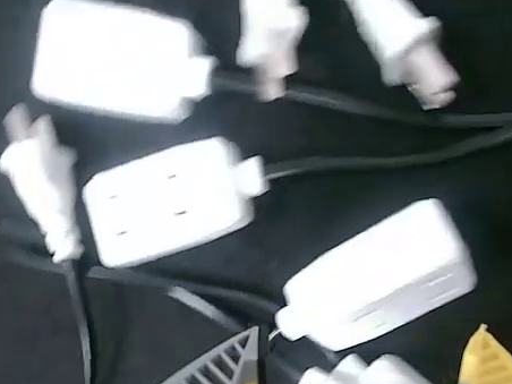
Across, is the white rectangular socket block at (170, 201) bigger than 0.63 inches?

yep

